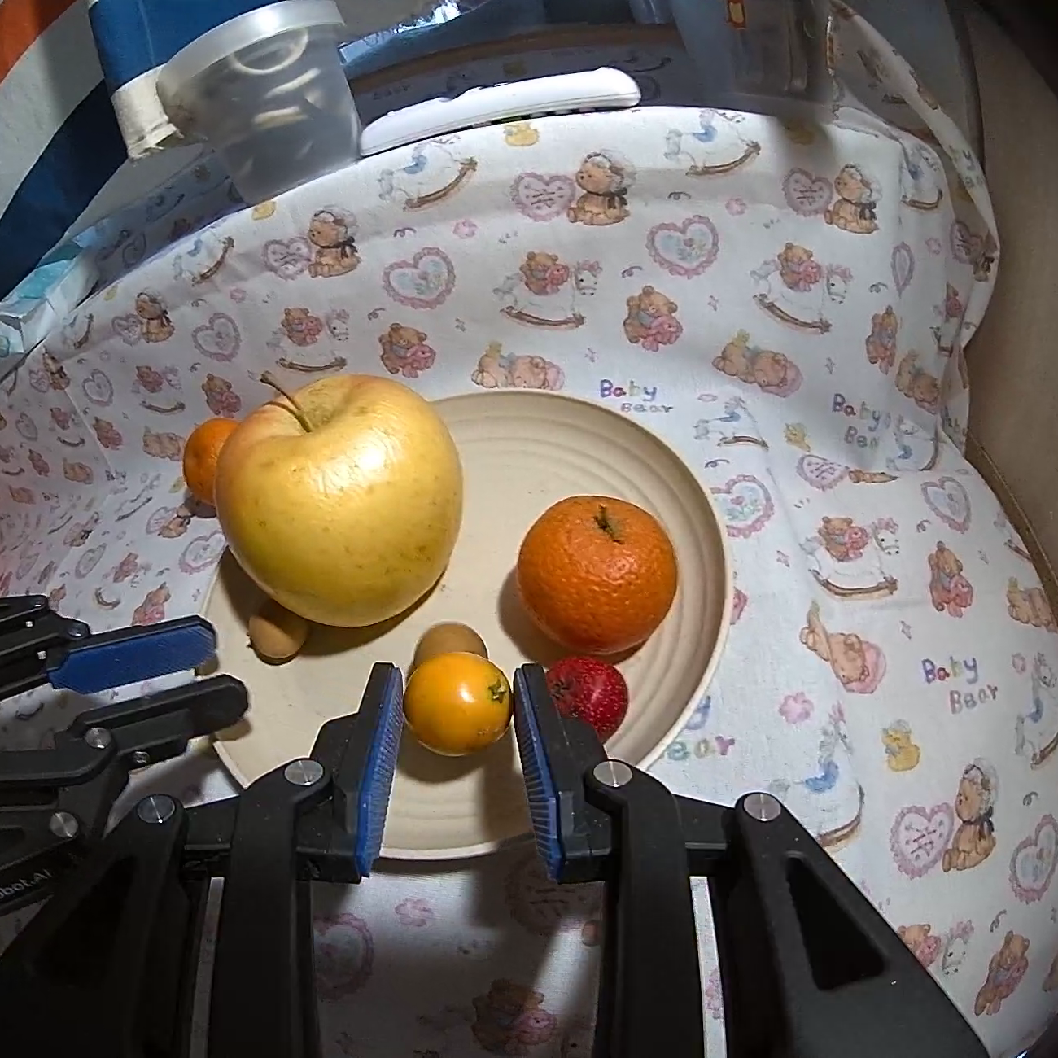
1. How far does the camera sit from the small orange fruit near column 458, row 706?
(a) 366 millimeters
(b) 112 millimeters
(c) 246 millimeters
(d) 166 millimeters
b
2. From this photo, how wide is the big apple near column 340, row 501?
(a) 40 millimeters
(b) 79 millimeters
b
3. please estimate depth for the tangerine near column 596, row 574
(a) 13 millimeters
(b) 131 millimeters
(c) 27 millimeters
(d) 60 millimeters
b
4. Which is the more distant of the plate near column 694, row 489 and the big apple near column 340, row 501?
(a) the big apple
(b) the plate
b
5. how far away is the strawberry near column 588, row 688 from the camera in this shot
(a) 125 millimeters
(b) 67 millimeters
a
